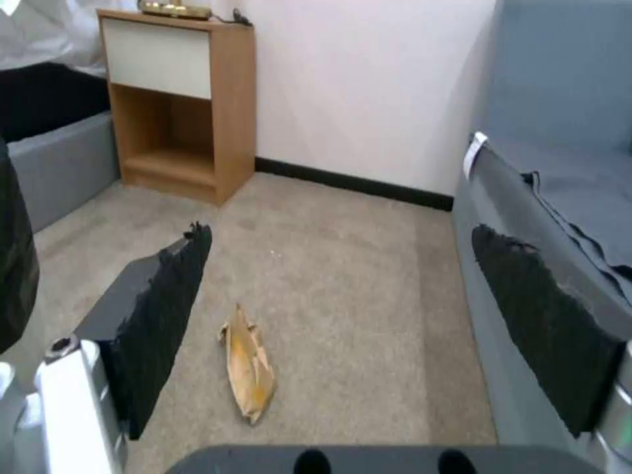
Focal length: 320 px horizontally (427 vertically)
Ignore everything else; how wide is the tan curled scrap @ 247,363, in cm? 7.6 centimeters wide.
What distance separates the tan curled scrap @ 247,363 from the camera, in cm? Close to 58.5 centimeters.
